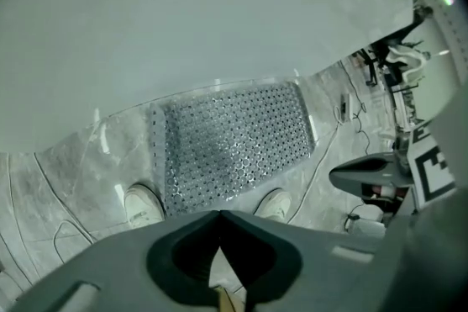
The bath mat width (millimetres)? Around 388 mm, I'd say.
